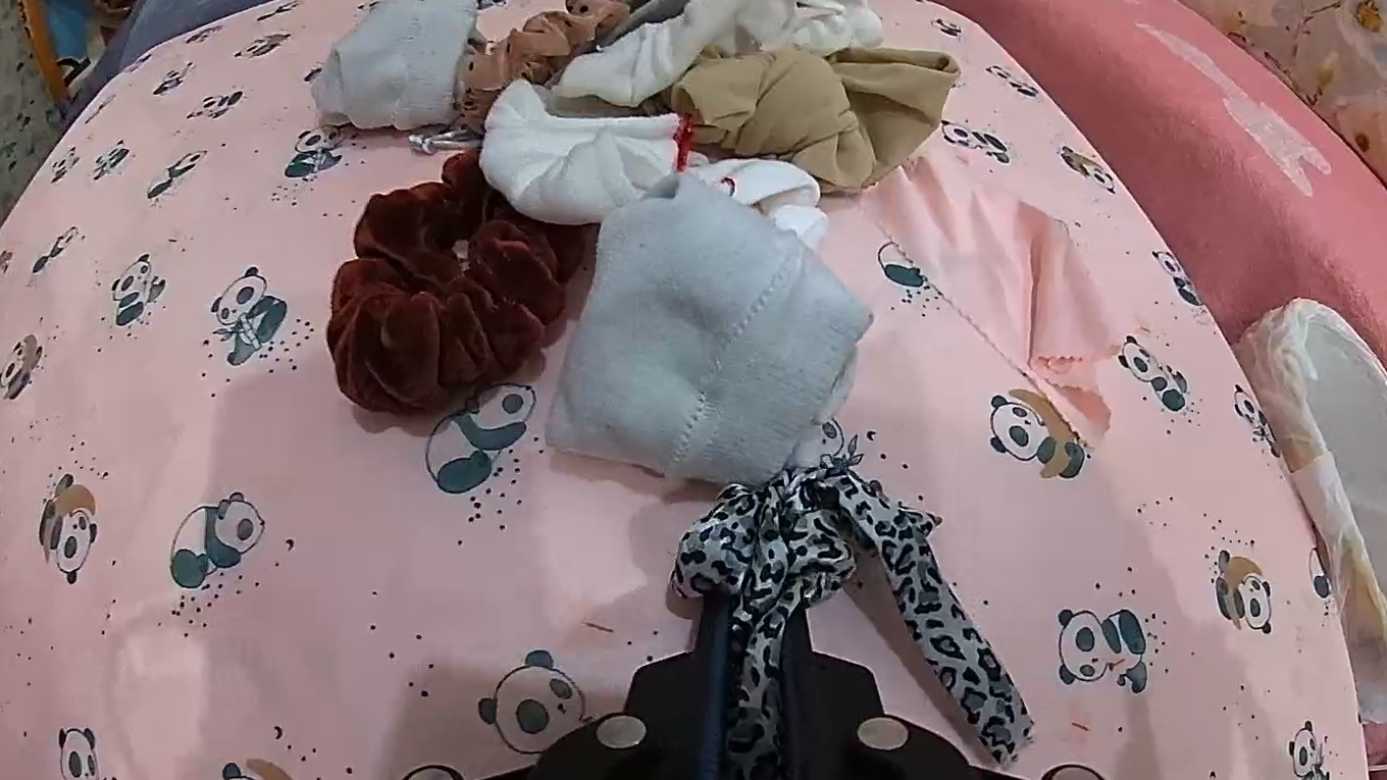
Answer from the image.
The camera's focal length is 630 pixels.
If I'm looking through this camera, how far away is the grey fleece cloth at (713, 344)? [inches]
4.6 in
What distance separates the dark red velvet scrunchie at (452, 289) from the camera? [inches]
5.2 in
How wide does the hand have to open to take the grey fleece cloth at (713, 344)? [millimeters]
52 mm
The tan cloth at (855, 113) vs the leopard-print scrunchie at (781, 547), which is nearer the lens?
the leopard-print scrunchie
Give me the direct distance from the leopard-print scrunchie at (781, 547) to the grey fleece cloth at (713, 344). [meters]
0.041 m
